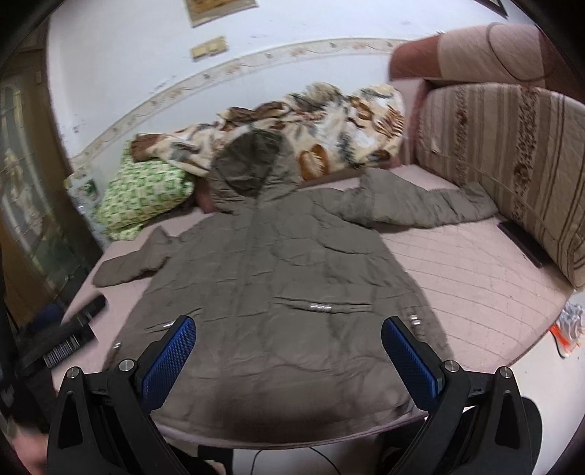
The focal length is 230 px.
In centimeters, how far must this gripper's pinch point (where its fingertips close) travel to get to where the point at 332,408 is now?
15.2

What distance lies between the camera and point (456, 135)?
0.467 meters

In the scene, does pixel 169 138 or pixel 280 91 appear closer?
pixel 169 138

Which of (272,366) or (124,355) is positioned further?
(124,355)

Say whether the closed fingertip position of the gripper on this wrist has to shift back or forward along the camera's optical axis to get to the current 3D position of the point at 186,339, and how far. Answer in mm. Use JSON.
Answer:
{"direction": "back", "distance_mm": 31}

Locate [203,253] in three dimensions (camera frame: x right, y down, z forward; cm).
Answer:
(-20.1, 0.3, 50.7)

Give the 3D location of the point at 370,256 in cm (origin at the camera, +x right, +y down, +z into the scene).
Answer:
(13.4, 0.8, 35.2)

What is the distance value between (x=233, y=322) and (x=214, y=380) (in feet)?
0.316

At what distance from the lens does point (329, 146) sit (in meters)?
0.684

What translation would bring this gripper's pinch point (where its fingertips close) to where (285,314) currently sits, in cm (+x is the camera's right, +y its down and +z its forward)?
(-0.5, 5.2, 17.9)

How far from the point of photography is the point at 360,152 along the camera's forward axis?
2.200 feet

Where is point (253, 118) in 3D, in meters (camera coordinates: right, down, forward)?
(-0.137, -0.518, 0.757)

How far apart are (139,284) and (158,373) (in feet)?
1.890

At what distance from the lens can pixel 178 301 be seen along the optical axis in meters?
0.385

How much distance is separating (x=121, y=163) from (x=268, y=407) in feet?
4.014

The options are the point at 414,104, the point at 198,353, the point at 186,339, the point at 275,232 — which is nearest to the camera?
the point at 186,339

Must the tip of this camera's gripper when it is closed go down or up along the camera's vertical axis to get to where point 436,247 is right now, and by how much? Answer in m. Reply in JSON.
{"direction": "up", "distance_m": 0.045}

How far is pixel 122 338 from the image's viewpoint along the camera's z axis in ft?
1.066

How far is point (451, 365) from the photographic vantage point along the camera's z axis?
6.0 centimetres

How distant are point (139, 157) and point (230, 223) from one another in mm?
608

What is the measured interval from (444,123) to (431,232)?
0.432 metres

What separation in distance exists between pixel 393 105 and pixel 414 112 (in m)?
0.084

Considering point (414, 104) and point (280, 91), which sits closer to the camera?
point (414, 104)

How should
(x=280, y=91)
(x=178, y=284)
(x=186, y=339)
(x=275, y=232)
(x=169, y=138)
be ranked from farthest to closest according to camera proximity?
(x=280, y=91) > (x=169, y=138) > (x=275, y=232) > (x=178, y=284) > (x=186, y=339)

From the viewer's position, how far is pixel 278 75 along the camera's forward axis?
786mm

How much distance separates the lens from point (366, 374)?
0.210 meters

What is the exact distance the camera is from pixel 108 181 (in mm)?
984
